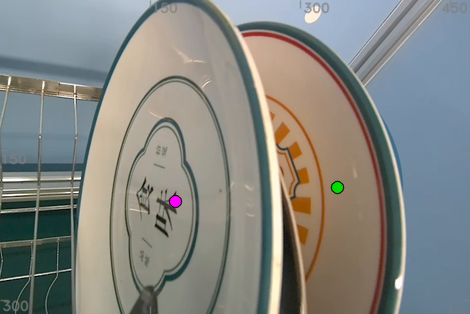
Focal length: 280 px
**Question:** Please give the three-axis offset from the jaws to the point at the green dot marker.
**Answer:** 2.5 in to the right; 0.5 in up; 1.7 in forward

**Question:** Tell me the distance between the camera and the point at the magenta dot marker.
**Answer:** 6.1 in

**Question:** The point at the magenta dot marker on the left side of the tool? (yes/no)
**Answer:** yes

